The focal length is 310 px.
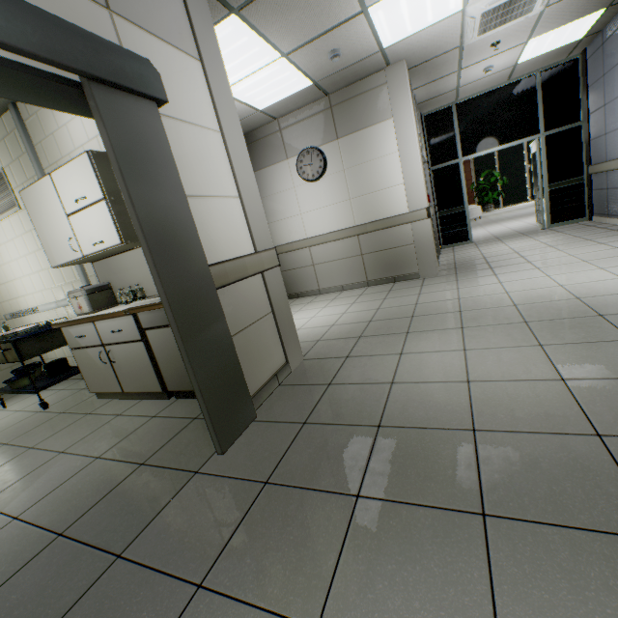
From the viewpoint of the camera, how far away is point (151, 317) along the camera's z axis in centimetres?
267

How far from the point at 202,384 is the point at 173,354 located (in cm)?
103

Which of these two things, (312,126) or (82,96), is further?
(312,126)

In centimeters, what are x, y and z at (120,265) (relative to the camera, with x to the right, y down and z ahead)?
(-212, -49, 347)

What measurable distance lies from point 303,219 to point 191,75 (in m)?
3.79

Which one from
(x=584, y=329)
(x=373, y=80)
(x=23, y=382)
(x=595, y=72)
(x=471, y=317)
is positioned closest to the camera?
(x=584, y=329)

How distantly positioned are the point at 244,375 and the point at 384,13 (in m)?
4.13

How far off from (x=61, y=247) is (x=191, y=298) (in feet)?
7.42

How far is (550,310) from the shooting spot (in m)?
2.80

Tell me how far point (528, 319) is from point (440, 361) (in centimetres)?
104

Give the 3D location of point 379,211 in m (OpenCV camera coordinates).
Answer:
(1.22, -1.68, 5.36)

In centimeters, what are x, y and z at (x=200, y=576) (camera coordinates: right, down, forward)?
(-43, 106, 122)

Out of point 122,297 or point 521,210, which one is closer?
point 122,297

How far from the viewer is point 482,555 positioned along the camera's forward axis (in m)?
1.05

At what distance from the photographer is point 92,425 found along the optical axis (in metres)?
2.86

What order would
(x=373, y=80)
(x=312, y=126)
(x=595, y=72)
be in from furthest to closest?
(x=595, y=72) > (x=312, y=126) > (x=373, y=80)

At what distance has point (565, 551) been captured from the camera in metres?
1.00

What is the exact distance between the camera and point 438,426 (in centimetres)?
171

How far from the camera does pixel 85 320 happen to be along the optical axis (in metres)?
2.96

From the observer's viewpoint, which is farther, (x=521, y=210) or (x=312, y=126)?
(x=521, y=210)

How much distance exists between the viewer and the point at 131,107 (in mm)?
1666

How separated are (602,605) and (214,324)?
1972 millimetres

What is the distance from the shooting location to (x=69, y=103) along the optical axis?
1.57 meters
